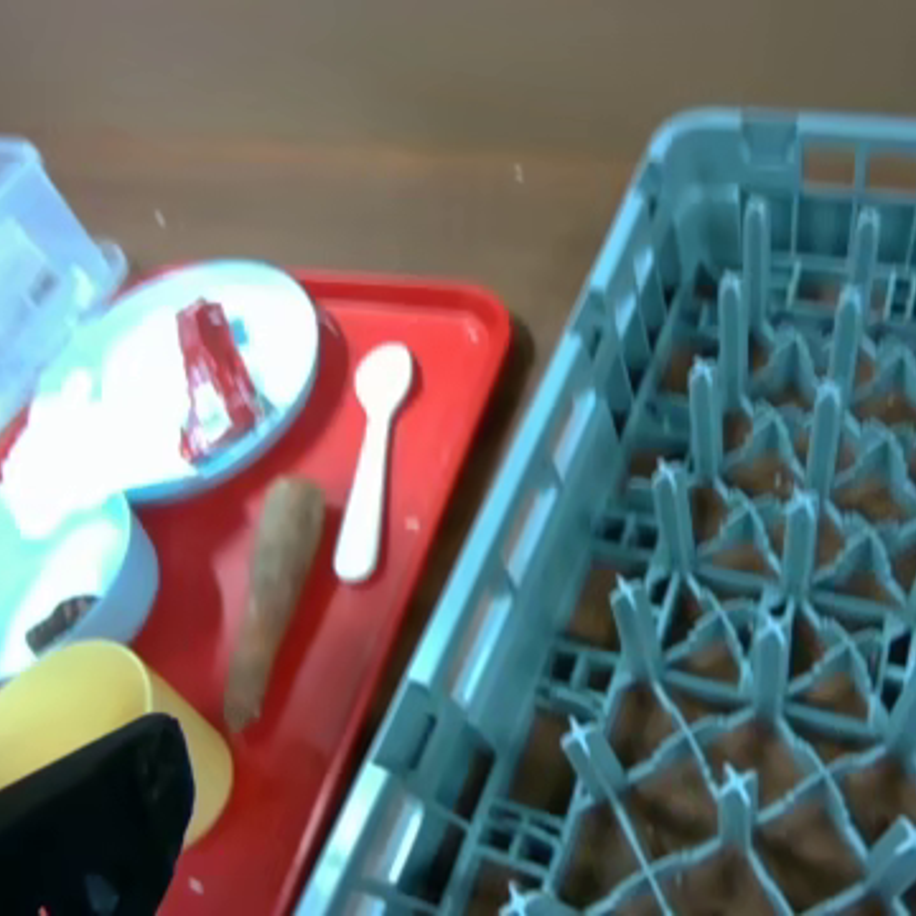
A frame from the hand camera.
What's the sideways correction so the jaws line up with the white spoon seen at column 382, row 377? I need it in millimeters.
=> 121 millimeters to the left
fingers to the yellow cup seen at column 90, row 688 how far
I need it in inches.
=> about 12 inches
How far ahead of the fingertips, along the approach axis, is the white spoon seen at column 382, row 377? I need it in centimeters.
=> about 39 centimeters
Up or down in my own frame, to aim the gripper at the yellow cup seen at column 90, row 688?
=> down
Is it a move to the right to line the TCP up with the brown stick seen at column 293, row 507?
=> no
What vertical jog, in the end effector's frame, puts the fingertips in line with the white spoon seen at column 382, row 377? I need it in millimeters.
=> 90 millimeters down
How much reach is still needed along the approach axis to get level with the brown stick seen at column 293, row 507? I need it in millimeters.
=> about 297 millimeters
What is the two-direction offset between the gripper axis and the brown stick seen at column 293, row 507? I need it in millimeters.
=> 148 millimeters to the left; 126 millimeters down
